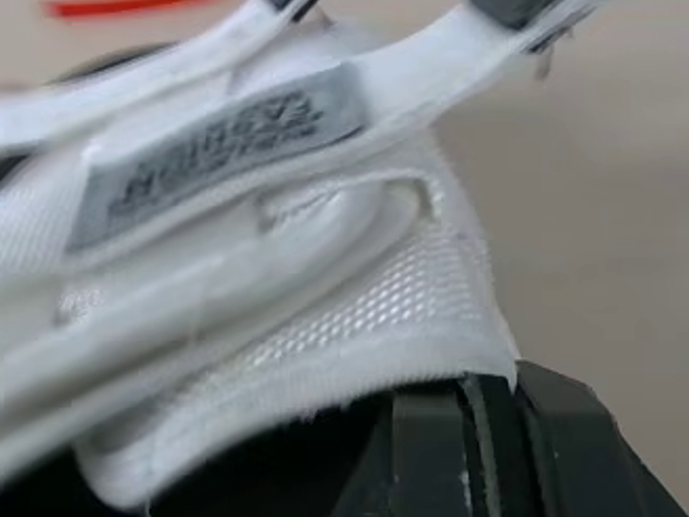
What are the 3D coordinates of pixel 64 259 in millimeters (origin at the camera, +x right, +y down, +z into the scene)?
(-36, 0, 107)

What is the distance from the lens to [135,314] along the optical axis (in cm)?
9.9

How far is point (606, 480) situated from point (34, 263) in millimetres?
78

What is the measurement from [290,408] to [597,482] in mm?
37

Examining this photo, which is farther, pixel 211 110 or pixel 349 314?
pixel 211 110

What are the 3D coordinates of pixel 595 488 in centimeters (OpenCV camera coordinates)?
(2.1, 1.9, 6.5)

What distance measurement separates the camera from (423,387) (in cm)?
8.8

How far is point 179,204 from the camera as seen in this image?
0.344 feet

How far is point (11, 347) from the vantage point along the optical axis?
10.6 cm

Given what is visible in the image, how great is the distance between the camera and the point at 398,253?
3.90 inches

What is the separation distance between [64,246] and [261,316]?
0.097 feet

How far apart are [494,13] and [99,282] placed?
0.063m

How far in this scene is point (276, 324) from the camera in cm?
9.8

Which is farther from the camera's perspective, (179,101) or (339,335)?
(179,101)

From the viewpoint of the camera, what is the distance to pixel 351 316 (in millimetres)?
94

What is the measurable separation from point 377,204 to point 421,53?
0.026 metres

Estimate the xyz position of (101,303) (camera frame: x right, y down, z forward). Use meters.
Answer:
(-0.030, 0.006, 0.102)

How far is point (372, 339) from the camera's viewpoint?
0.090 meters

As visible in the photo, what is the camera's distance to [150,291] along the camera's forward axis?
0.100 m

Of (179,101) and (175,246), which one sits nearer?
(175,246)
